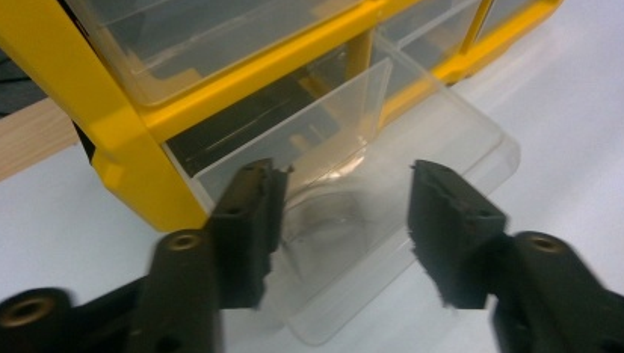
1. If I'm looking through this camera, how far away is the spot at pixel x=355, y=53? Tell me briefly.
The camera is separated from the spot at pixel x=355, y=53 by 180 mm.
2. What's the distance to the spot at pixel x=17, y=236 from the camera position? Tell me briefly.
The distance between the lens and the spot at pixel x=17, y=236 is 229 mm.
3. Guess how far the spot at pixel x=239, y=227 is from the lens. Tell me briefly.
The distance between the lens and the spot at pixel x=239, y=227 is 74 mm.
